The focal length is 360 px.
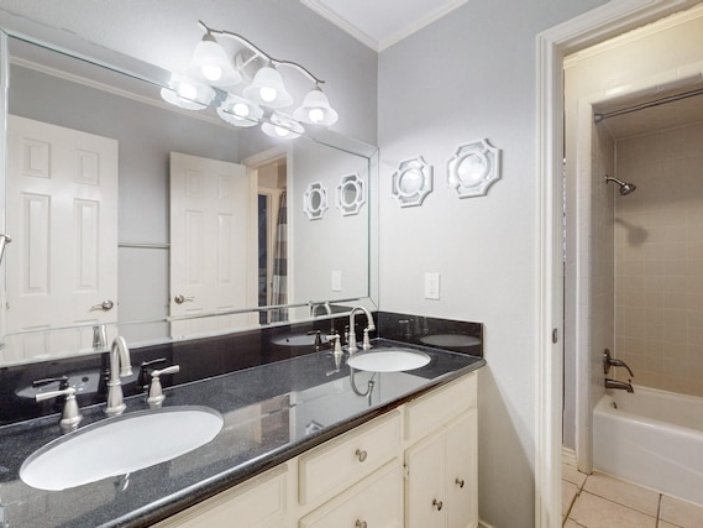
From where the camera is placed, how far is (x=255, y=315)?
1.48 m

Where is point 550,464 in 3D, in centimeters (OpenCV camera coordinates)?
(78, 78, 141)

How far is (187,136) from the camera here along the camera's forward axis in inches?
51.0

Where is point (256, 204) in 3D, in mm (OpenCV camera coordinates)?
(-405, -253, 1525)

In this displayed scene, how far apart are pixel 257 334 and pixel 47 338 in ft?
2.16

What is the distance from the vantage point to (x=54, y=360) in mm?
998

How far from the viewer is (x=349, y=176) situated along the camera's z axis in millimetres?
1934

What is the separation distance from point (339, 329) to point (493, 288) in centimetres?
75

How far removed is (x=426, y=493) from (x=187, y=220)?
129cm

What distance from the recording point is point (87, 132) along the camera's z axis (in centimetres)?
108

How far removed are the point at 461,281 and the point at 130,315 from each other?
1316 millimetres

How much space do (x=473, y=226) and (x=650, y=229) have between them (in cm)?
192

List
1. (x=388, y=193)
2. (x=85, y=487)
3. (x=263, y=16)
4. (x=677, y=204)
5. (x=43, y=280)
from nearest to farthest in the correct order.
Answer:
1. (x=85, y=487)
2. (x=43, y=280)
3. (x=263, y=16)
4. (x=388, y=193)
5. (x=677, y=204)

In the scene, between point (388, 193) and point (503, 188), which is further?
point (388, 193)

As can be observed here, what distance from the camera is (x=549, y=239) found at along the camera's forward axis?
4.60 feet

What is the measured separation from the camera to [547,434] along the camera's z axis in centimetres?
142

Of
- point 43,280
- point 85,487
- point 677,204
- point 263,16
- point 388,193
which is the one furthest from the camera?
point 677,204

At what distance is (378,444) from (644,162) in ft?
9.53

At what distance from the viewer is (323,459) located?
921 millimetres

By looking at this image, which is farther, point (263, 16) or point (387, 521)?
point (263, 16)

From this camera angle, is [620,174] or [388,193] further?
[620,174]

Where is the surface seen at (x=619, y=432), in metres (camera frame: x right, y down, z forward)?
(1.53, 0.96, 2.06)

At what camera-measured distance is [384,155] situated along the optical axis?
1964 millimetres
